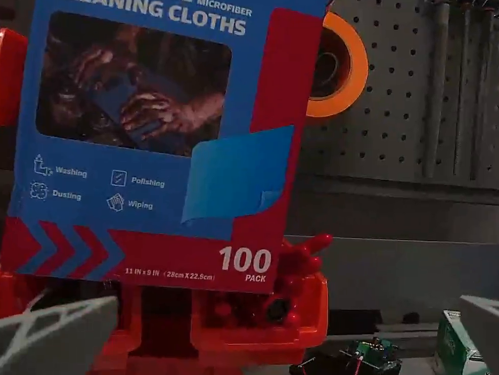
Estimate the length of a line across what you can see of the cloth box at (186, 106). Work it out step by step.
Actual span ≈ 17.6 cm
Edge pixels: (24, 76), (301, 128)
Span in pixels = √((301 − 24)² + (128 − 76)²) = 282 px
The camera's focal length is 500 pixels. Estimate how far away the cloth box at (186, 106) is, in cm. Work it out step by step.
Distance from the camera = focal length × actual span ÷ span in pixels = 500 × 17.6 ÷ 282 = 31.2 cm
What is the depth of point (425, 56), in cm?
58.7
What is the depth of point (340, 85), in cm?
51.2
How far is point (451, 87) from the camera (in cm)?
59.2
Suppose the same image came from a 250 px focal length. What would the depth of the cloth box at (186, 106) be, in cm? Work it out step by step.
Distance from the camera = focal length × actual span ÷ span in pixels = 250 × 17.6 ÷ 282 = 15.6 cm
